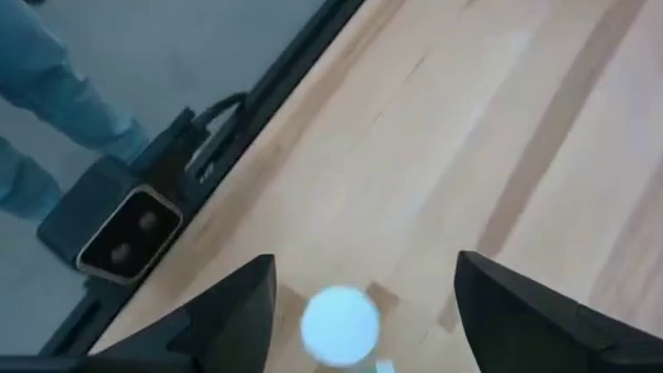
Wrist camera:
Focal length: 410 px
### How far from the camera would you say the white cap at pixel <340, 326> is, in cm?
13.7

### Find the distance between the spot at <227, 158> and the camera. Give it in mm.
233

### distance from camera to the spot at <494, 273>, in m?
0.091

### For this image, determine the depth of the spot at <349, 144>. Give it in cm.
23.1

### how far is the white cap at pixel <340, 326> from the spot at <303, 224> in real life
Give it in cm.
8.5

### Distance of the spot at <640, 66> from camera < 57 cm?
Yes

